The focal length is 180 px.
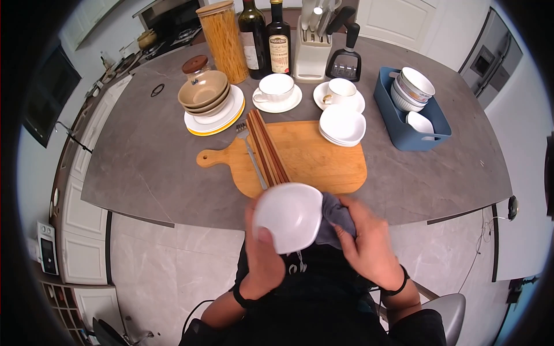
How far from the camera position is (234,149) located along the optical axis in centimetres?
39.0

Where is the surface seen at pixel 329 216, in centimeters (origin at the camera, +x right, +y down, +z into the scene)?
(5.4, 5.5, 22.9)

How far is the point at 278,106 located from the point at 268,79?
0.256ft

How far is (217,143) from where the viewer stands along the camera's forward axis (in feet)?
1.368

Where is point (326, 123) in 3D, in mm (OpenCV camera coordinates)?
(78, -109, 354)

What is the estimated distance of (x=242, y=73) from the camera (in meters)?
0.485

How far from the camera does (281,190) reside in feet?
0.694

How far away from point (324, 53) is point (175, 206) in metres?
0.525

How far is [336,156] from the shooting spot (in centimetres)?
37.9

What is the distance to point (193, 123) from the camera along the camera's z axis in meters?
0.420

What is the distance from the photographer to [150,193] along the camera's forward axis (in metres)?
0.371

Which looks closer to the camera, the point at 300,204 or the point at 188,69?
the point at 300,204

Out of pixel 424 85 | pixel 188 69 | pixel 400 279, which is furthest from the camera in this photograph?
pixel 188 69

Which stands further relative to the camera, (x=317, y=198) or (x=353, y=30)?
(x=353, y=30)

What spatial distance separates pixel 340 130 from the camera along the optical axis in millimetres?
354

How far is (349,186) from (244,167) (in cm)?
22.5

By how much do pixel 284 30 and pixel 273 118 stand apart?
0.813 feet

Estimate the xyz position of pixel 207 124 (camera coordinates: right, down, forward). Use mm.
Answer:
(-214, -133, 421)

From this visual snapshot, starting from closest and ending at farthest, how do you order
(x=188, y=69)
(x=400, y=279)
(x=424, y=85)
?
(x=400, y=279) → (x=424, y=85) → (x=188, y=69)

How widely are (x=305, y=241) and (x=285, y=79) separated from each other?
15.04 inches

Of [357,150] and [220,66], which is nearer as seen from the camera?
[357,150]

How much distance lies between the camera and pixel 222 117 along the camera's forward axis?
425 mm

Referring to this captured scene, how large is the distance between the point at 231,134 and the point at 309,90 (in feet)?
0.816
